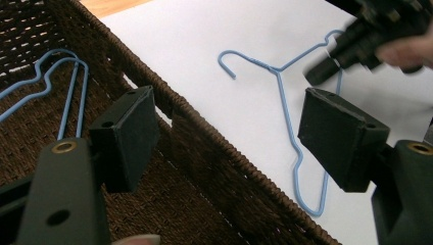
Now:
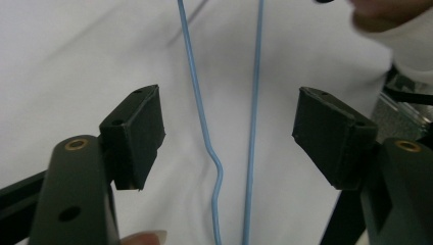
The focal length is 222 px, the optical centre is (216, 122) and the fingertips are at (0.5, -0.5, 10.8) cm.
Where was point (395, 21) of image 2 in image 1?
[429, 66]
